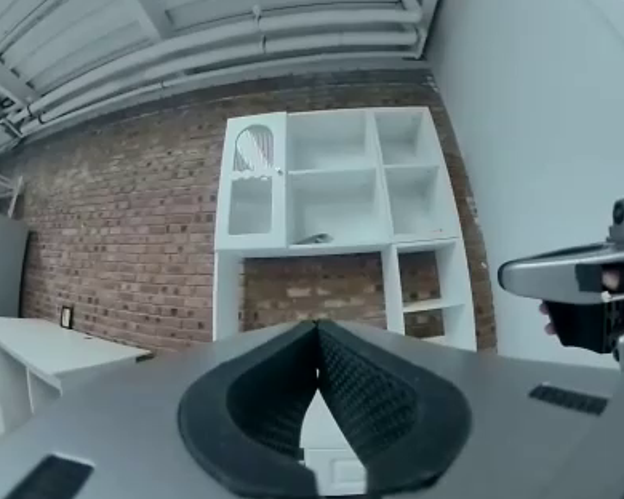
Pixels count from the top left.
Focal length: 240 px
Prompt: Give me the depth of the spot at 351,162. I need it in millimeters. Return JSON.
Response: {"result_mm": 1254}

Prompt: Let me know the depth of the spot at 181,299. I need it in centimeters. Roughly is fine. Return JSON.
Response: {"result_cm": 128}

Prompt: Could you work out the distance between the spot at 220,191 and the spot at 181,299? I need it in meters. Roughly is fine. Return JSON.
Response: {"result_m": 0.69}

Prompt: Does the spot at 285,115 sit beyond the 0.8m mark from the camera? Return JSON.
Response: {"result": true}

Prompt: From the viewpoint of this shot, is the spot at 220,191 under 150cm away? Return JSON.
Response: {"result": true}

